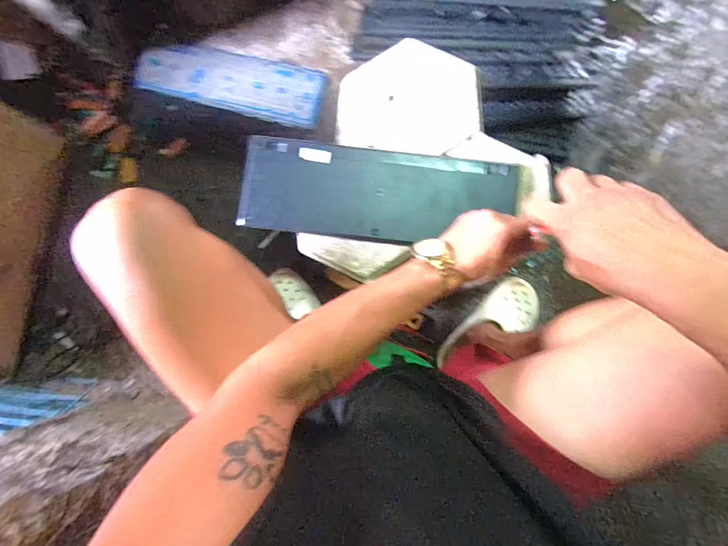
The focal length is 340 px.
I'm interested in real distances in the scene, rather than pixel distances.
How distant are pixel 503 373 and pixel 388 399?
0.528 ft

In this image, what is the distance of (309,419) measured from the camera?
1.238ft

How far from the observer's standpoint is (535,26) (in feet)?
2.34

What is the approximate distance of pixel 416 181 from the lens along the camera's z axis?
19.56 inches

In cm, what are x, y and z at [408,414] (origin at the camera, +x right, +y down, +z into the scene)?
(5.5, 17.5, 42.2)

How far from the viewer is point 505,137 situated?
76.8cm

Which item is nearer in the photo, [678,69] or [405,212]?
[405,212]

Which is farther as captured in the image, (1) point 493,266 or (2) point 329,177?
(2) point 329,177

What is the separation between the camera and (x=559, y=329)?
17.40 inches

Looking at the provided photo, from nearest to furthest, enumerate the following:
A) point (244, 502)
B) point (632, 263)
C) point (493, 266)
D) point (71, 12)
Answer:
point (244, 502) → point (632, 263) → point (493, 266) → point (71, 12)

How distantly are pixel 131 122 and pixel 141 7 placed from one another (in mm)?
232

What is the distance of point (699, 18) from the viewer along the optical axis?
0.80 metres

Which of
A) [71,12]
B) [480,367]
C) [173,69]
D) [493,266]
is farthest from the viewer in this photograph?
[173,69]

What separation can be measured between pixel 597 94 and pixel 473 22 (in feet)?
1.05

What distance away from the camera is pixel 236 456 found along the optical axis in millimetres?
229

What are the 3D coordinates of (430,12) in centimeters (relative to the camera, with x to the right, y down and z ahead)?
(14.1, -55.5, 72.7)

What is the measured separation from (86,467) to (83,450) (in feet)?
0.17

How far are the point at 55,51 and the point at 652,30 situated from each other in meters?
1.34

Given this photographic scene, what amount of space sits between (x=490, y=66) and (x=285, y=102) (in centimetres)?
46.3

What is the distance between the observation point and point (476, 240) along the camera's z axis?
1.354 ft

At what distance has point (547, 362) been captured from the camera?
42.1cm

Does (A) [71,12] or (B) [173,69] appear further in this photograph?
(B) [173,69]

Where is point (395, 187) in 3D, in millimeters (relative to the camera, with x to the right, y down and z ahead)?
(46, -125, 501)
